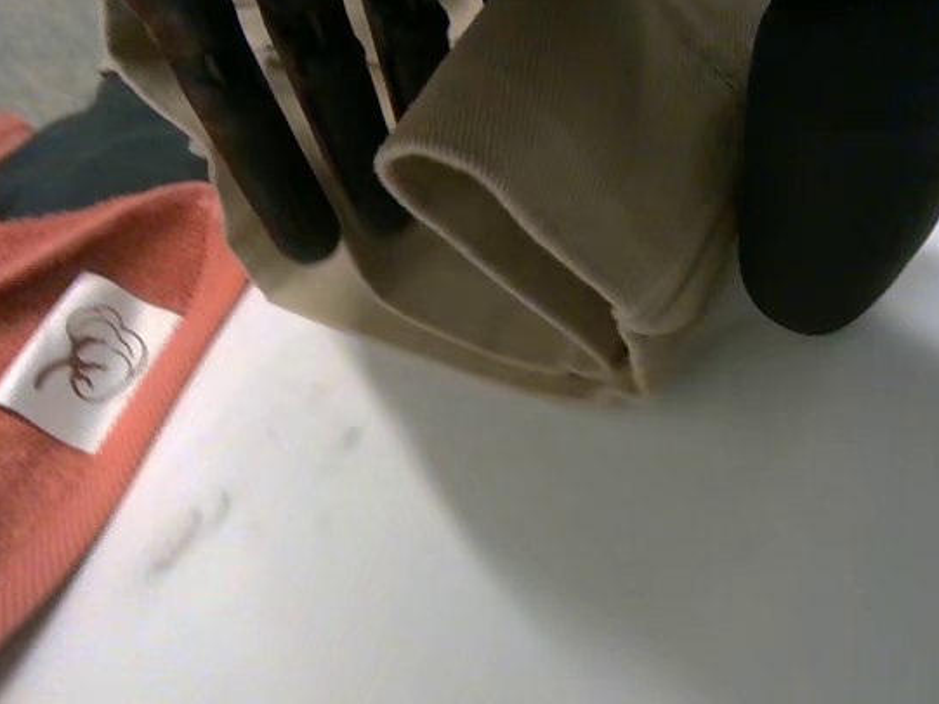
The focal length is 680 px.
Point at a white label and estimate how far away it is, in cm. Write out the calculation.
Position in the image: (82, 359)
Endpoints: (39, 427), (128, 292)
Span in the image = sqrt((128 - 39)^2 + (427 - 292)^2) = 162 px
Real span: about 4.8 cm
Distance from the camera = focal length * real span / span in the image = 680 * 4.8 / 162 = 20.1 cm
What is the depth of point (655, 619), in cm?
10.7
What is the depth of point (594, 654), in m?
0.106
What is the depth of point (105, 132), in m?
0.267
